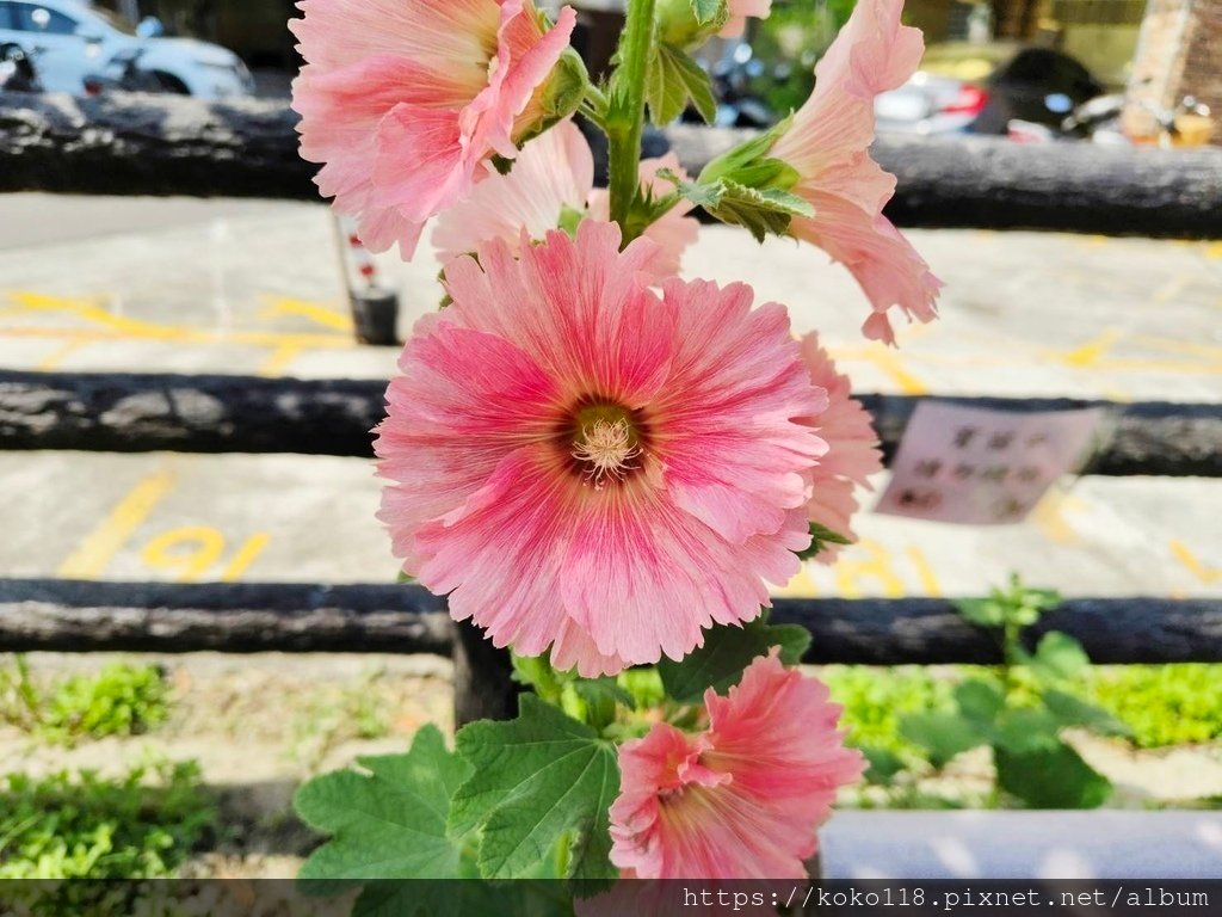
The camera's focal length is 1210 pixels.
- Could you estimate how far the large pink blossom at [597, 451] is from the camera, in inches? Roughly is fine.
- About 11 inches.
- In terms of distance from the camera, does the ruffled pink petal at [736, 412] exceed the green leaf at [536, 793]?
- No.
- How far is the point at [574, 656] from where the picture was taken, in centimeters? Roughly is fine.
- About 28 centimeters.
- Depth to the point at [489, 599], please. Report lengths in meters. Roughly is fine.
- About 0.28 meters.
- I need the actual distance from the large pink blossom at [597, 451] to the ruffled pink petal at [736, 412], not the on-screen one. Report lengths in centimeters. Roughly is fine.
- About 3 centimeters.
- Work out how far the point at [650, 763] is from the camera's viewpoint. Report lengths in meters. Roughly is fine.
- About 0.31 meters.
